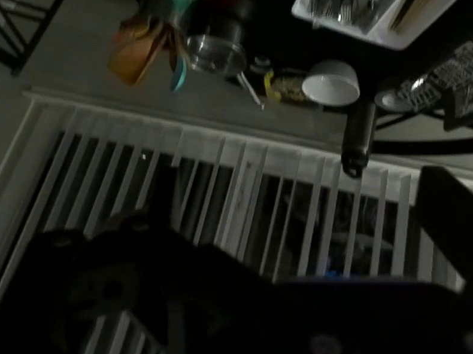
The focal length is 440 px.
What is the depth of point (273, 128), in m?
1.772
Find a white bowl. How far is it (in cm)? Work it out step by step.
Pixel: (329, 86)
Opposite edges: (303, 83), (357, 83)
Size in the image = 357 - 303 = 54 px
True size ≈ 13.6 cm
Depth = focal length * true size / size in the image = 440 * 13.6 / 54 = 110.8 cm
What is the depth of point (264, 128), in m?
1.776
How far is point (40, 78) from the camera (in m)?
1.913
